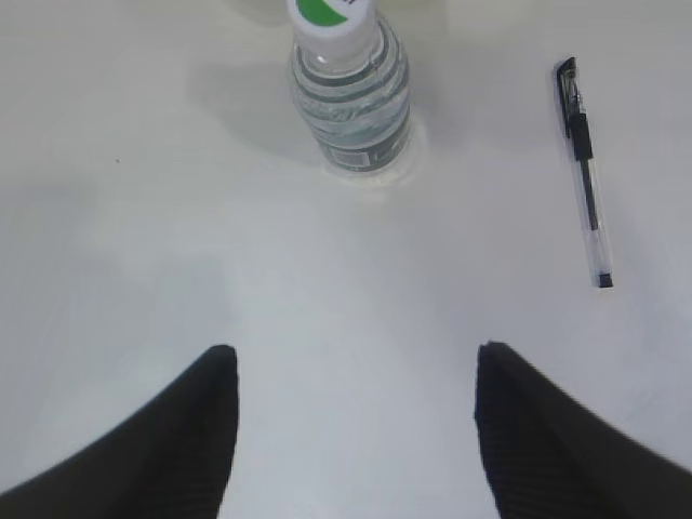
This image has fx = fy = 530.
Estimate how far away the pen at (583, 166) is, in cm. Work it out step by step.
Physical size ≈ 14.7 cm
Endpoints: (564, 62), (606, 286)
Apparent size = √((606 − 564)² + (286 − 62)²) = 228 px
Depth = focal length × physical size ÷ apparent size = 530 × 14.7 ÷ 228 = 34.2 cm
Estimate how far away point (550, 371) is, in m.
0.334
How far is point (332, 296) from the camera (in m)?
0.352
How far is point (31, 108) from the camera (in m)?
0.386
